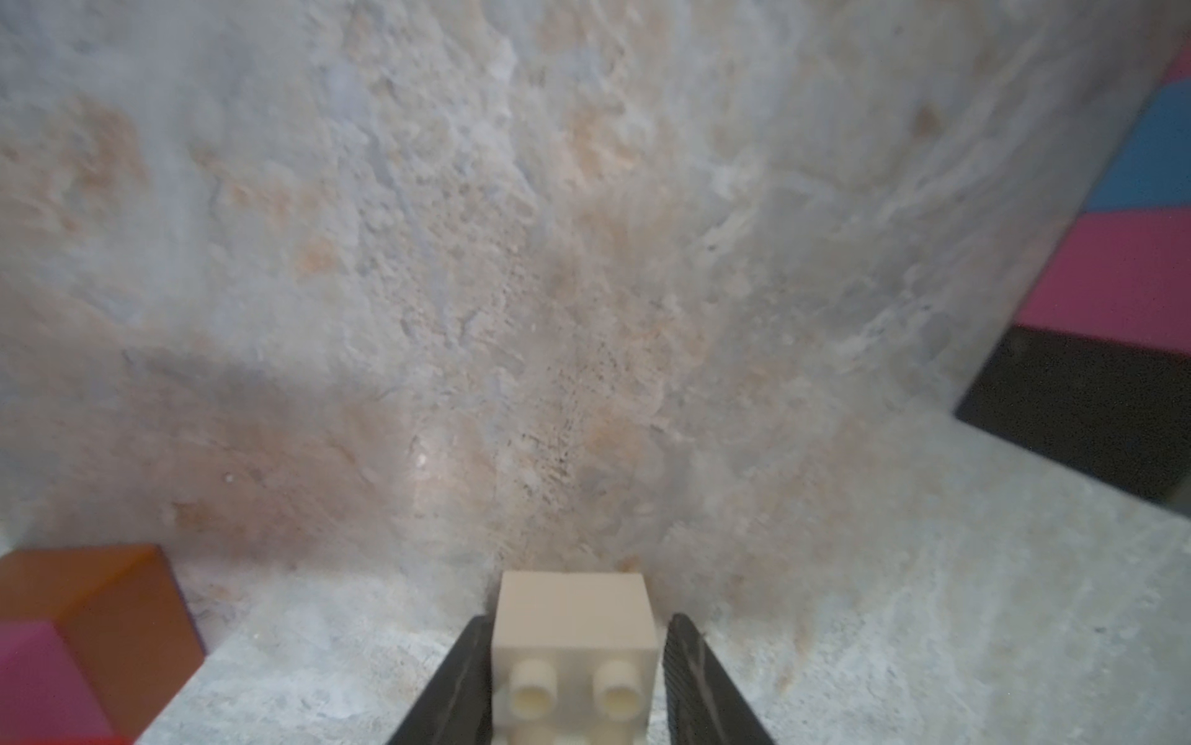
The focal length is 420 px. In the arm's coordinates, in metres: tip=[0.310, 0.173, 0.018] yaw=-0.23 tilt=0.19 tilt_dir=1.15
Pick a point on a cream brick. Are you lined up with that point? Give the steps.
Cream brick: pixel (574, 613)
Spot straight below the gripper: (580, 633)
Error right in the image ≈ -0.002 m
Error up in the image ≈ 0.012 m
Image right, in the arm's axes = (cos(yaw), sin(yaw)) = (cos(-0.23), sin(-0.23)) = (0.974, -0.228)
Image up, in the arm's axes = (-sin(yaw), cos(yaw)) = (0.228, 0.974)
Move = error right * image right + error up * image up = -0.002 * (0.974, -0.228) + 0.012 * (0.228, 0.974) = (0.001, 0.012) m
Target = tip + move = (0.310, 0.173) + (0.001, 0.012) = (0.311, 0.185) m
Length of the move = sqrt(0.001^2 + 0.012^2) = 0.012 m
Lined up (within 0.02 m)? 0.012 < 0.02, so yes
